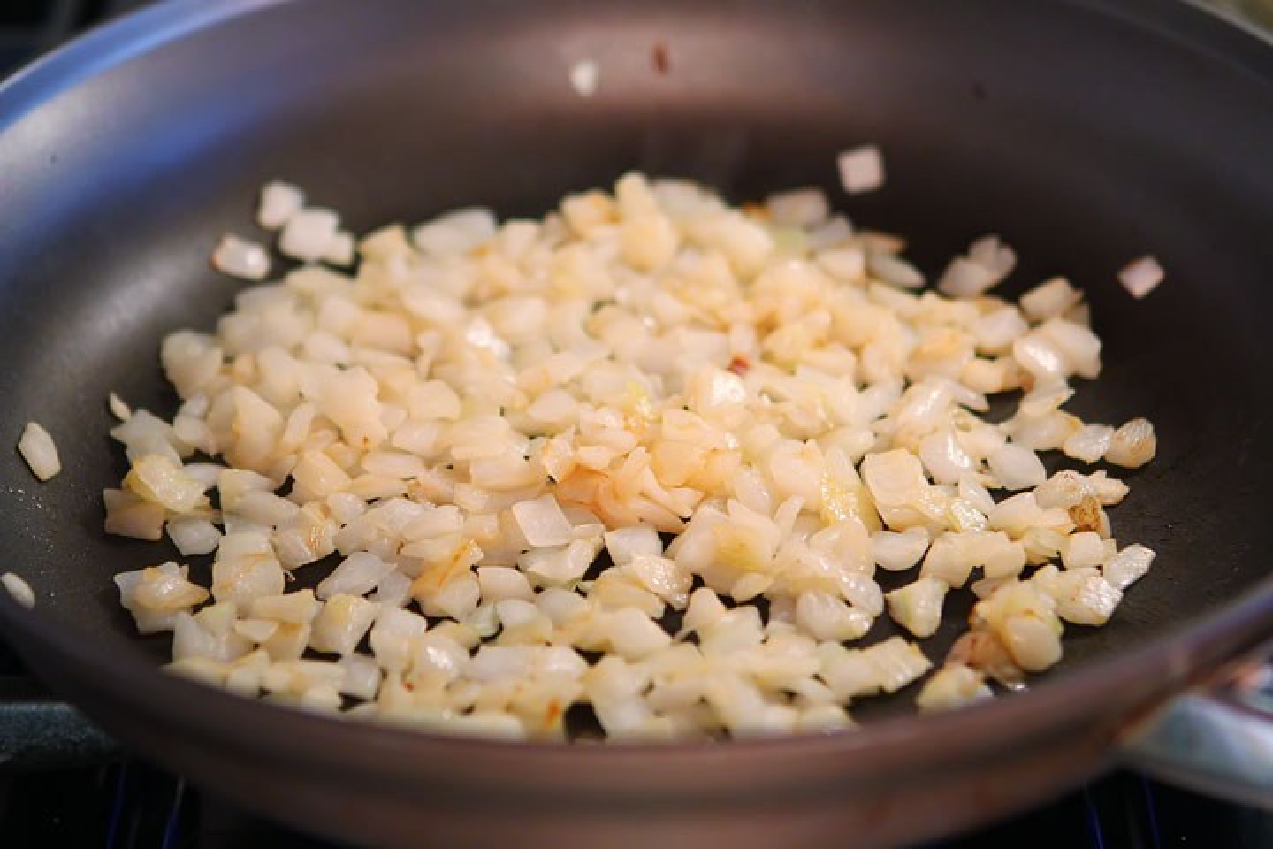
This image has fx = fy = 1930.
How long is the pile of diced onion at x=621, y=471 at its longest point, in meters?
The object referred to as the pile of diced onion at x=621, y=471 is roughly 0.185 meters long.
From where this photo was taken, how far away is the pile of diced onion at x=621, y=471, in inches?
The pile of diced onion at x=621, y=471 is at a depth of 13.2 inches.
